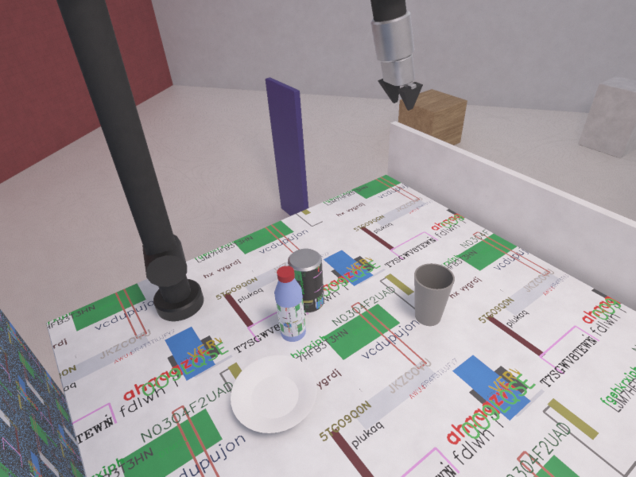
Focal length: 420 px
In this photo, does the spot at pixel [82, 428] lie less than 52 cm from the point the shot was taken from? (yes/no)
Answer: no
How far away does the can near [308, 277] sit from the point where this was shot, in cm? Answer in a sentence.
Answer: I'd say 80.1 cm.
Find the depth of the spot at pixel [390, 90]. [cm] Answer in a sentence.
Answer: That's 83.9 cm.
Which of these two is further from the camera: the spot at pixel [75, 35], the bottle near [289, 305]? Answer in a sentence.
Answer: The more distant is the bottle near [289, 305].
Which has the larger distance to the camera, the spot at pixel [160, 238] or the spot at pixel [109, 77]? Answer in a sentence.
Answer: The spot at pixel [160, 238] is the farther one.
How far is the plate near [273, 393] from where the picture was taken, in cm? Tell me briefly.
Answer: About 71.9 cm.
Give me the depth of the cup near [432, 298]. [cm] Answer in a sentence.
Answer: The depth is 76.4 cm.
